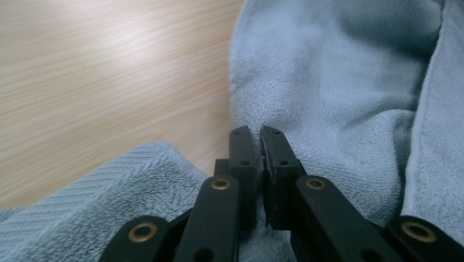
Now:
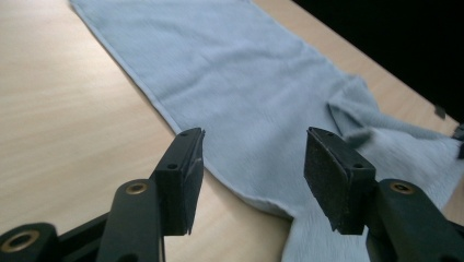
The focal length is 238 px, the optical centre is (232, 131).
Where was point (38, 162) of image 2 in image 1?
[28, 136]
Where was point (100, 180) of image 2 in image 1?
[94, 151]
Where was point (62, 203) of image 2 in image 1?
[53, 178]
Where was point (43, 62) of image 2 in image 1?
[31, 31]
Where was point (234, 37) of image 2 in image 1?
out of view
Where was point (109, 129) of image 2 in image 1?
[104, 95]
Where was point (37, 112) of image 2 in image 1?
[26, 84]
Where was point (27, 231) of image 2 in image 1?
on the gripper
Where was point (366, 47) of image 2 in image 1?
out of view
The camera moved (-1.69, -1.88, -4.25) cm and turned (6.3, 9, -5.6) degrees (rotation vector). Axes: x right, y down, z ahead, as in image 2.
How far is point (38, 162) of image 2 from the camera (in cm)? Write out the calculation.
Same point in image 1: (28, 136)
Lens distortion: small
Corrected for the turn = (28, 136) rotated by (-6.3, -9, 5.6) degrees = (-49, 140)
Shift in x = -49 - 38 = -87 px
Pixels from centre = -49 - 232 = -281 px
Depth = (focal length * move right - pixels from centre * move ahead) / shift = (238 * (-1.69) - (-281) * (-4.25)) / (-87) = (-402.22 - 1194.25) / (-87) = -1596.47 / (-87) = 18.4 cm
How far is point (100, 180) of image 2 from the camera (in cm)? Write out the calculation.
Same point in image 1: (94, 151)
Lens distortion: small
Corrected for the turn = (94, 151) rotated by (-6.3, -9, 5.6) degrees = (33, 164)
Shift in x = 33 - 100 = -67 px
Pixels from centre = 33 - 232 = -199 px
Depth = (focal length * move right - pixels from centre * move ahead) / shift = (238 * (-1.69) - (-199) * (-4.25)) / (-67) = (-402.22 - 845.75) / (-67) = -1247.97 / (-67) = 18.6 cm
